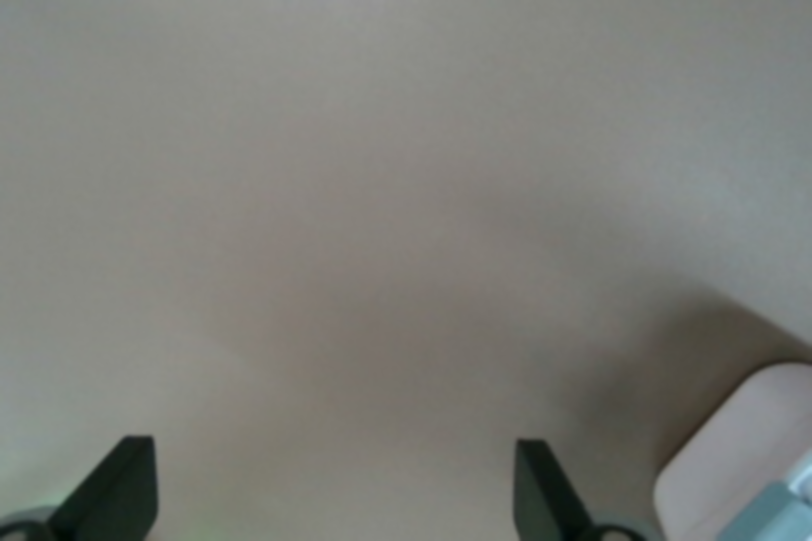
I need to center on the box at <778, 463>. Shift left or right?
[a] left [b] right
b
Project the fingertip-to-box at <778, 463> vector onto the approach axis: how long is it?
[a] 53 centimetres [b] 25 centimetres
b
